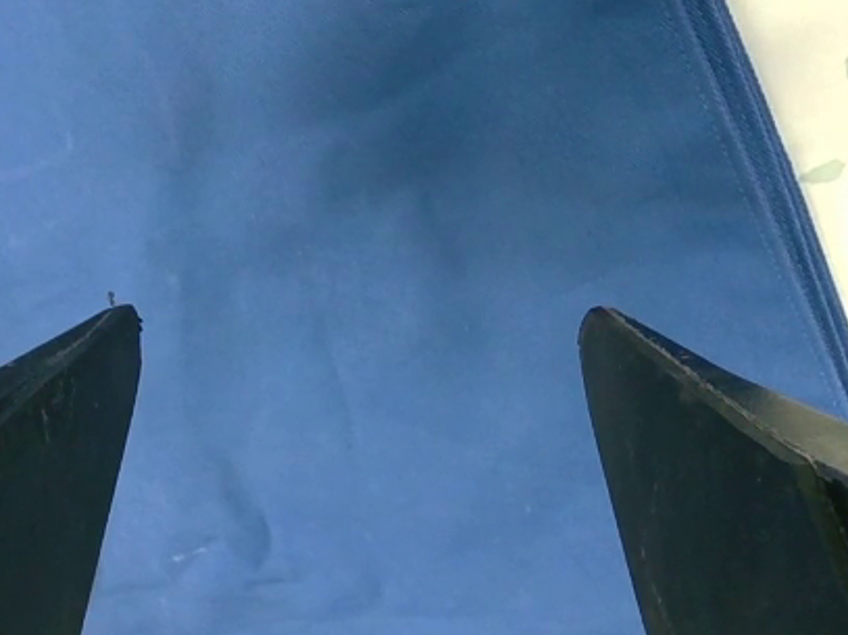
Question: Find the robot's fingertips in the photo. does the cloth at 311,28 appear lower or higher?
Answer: higher

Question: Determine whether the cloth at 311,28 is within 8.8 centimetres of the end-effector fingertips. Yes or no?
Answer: yes

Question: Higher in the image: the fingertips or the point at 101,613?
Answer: the fingertips

